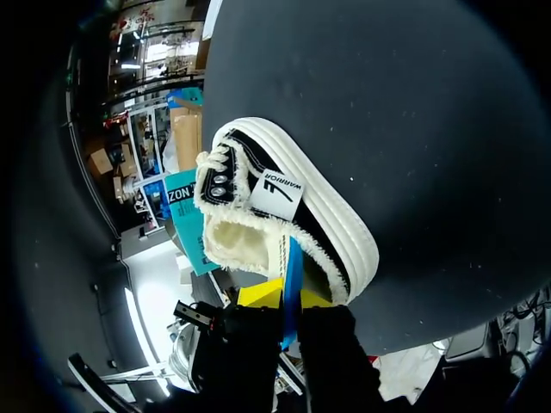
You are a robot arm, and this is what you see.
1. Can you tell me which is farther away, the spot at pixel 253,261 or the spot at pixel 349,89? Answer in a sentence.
Between the spot at pixel 253,261 and the spot at pixel 349,89, the more distant from the lens is the spot at pixel 253,261.
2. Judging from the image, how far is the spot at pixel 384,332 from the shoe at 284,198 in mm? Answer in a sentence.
From the spot at pixel 384,332 to the shoe at 284,198 it is 165 millimeters.
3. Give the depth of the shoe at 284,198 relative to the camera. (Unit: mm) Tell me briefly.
The shoe at 284,198 sits 129 millimeters from the camera.
